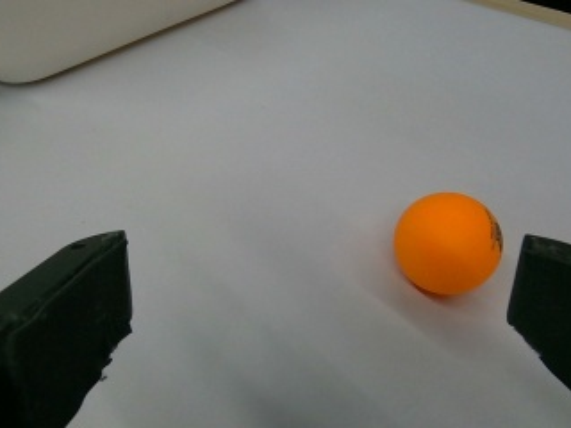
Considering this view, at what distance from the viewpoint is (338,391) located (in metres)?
0.137

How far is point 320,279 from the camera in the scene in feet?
0.547

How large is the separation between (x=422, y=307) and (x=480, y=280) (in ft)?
0.085

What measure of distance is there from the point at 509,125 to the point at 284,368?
0.197m

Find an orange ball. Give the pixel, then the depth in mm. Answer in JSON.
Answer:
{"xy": [446, 243], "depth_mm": 141}

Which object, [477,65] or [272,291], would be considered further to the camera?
[477,65]

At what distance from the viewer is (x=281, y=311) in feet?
0.517

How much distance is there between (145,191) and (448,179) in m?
0.160

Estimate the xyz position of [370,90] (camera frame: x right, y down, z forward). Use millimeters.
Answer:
(57, -83, 260)

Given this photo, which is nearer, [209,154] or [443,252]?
[443,252]

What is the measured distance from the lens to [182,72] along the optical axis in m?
0.277

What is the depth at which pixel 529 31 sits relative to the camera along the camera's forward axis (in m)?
0.310

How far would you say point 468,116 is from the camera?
9.46 inches

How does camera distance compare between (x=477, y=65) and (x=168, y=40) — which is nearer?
(x=477, y=65)

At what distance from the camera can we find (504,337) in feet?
0.489

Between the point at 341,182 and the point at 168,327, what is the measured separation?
0.361 feet

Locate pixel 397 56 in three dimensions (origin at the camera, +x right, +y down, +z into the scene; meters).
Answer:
(0.083, -0.117, 0.288)

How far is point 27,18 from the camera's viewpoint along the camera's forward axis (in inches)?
9.30
